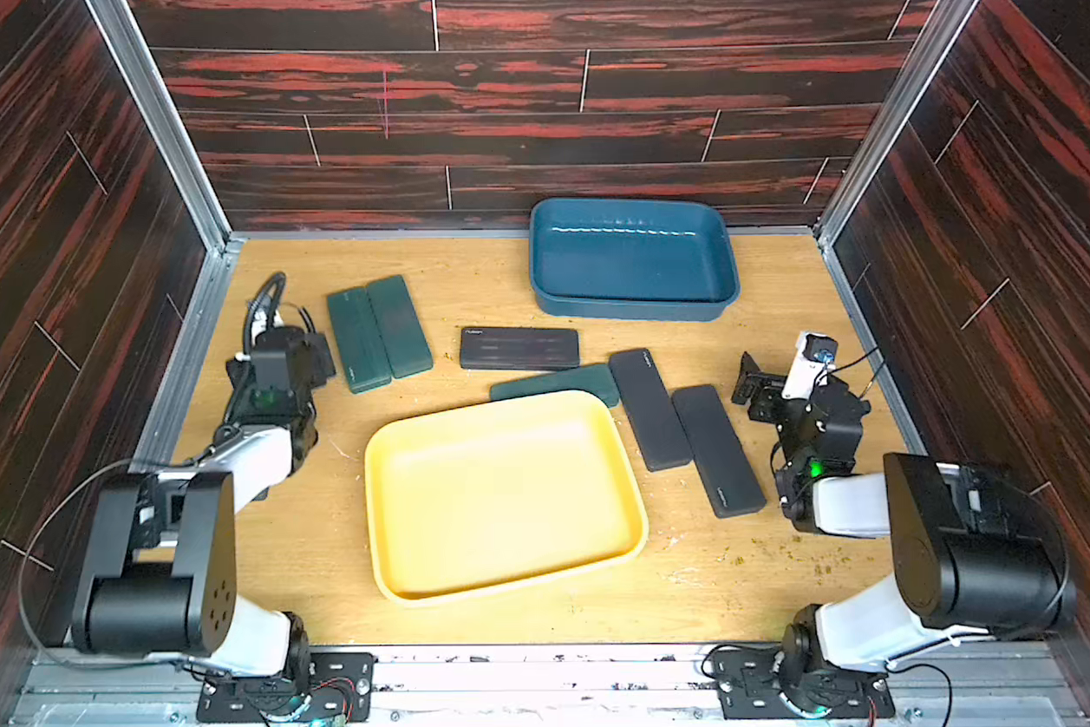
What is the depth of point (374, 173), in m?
1.141
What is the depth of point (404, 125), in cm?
105.6
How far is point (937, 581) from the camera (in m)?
0.459
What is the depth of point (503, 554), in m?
0.855
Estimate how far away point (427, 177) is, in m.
1.145
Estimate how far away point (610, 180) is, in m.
1.141
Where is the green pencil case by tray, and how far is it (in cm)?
(598, 377), 102.9 cm
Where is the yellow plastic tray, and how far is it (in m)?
(495, 496), 0.887 m
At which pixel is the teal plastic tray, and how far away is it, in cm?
(646, 261), 116.6 cm
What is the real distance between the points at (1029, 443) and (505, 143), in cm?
84.5
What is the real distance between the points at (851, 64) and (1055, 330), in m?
0.471
